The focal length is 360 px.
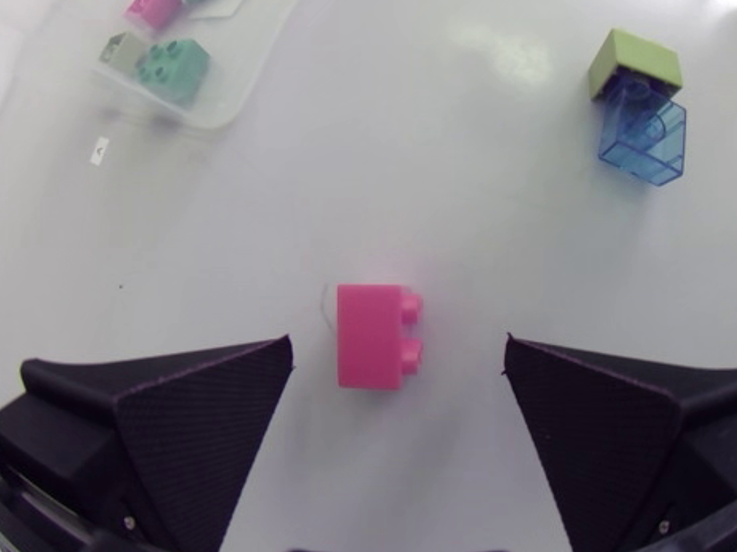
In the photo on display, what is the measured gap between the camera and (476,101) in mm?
130

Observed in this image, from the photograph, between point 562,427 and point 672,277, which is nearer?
point 562,427

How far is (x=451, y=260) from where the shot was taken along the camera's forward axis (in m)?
0.131

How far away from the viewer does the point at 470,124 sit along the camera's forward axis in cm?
13.1

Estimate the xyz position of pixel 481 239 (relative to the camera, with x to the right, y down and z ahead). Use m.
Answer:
(0.042, -0.013, 0.129)

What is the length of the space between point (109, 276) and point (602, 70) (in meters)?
0.265

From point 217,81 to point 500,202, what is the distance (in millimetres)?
153

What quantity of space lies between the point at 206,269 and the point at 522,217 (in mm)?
136

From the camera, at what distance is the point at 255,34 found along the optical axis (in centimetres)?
15.4

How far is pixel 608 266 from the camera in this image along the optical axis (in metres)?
0.117

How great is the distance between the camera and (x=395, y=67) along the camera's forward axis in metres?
0.138

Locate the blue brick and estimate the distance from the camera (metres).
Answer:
[645,139], 0.095 metres

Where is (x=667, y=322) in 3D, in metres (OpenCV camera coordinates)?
(0.122, 0.022, 0.110)

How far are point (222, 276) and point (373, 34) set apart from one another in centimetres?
13.1

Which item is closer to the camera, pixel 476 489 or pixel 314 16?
pixel 476 489

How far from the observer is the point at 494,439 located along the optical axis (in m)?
0.125

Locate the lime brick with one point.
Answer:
(637, 64)

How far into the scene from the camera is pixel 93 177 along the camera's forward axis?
0.585 ft

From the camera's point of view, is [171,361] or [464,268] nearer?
[171,361]
